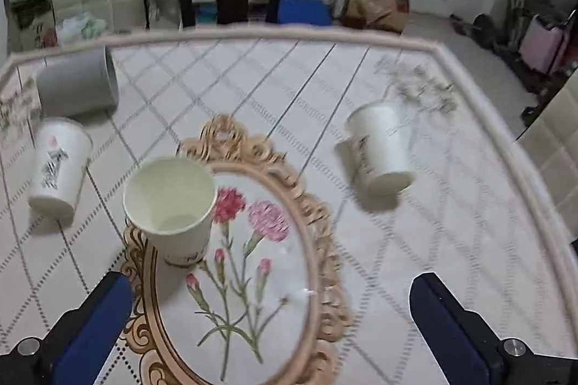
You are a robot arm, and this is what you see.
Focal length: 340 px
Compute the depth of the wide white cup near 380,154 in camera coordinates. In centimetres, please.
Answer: Close to 34.6 centimetres.
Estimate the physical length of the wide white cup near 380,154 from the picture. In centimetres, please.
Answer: My estimate is 10.6 centimetres.
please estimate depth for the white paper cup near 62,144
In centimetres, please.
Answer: Looks like 30.6 centimetres.
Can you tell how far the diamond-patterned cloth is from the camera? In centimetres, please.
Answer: Close to 27.3 centimetres.
